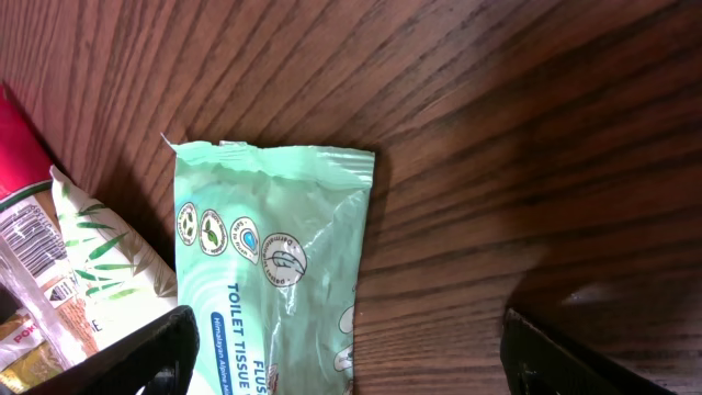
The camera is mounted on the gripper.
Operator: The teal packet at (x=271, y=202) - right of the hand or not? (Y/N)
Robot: N
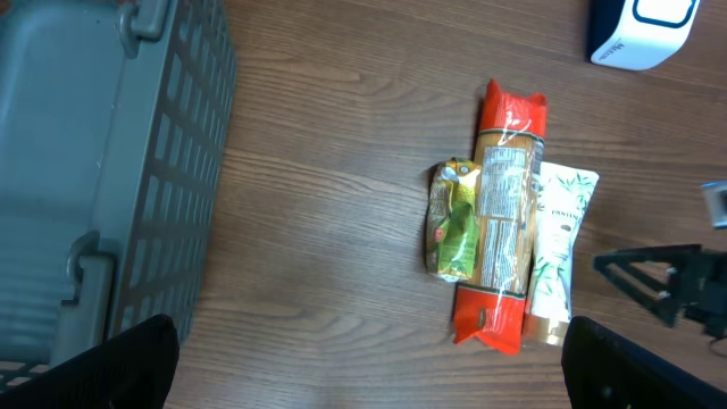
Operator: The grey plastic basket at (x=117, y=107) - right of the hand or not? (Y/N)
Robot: N
